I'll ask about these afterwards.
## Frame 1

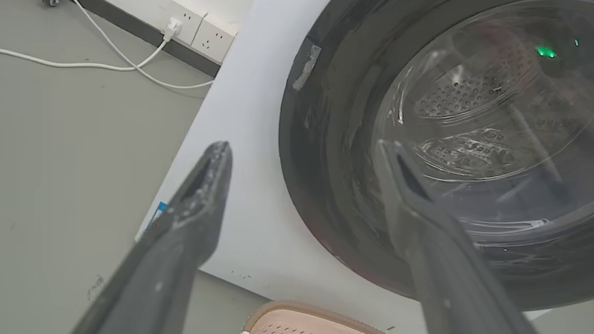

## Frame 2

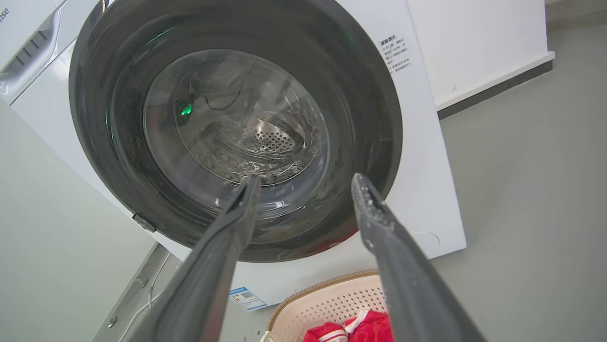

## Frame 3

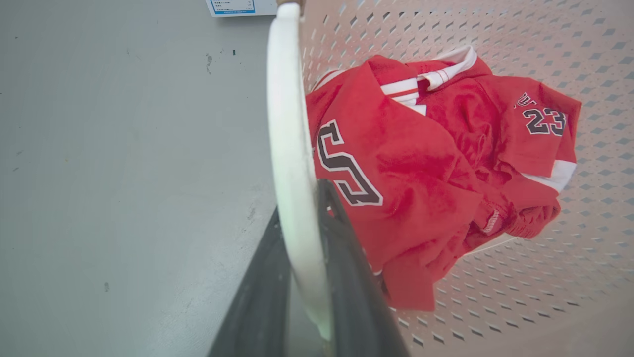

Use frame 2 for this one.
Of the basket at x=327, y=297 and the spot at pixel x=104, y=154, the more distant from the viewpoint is the basket at x=327, y=297.
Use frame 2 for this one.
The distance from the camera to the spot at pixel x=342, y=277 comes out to 47.9 cm.
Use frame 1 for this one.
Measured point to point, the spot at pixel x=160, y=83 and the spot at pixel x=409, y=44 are 79.4 cm apart.
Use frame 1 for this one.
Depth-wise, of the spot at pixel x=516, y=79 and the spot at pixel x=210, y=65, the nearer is the spot at pixel x=516, y=79.
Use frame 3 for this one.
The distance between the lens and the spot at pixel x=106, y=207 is 40.4 cm.
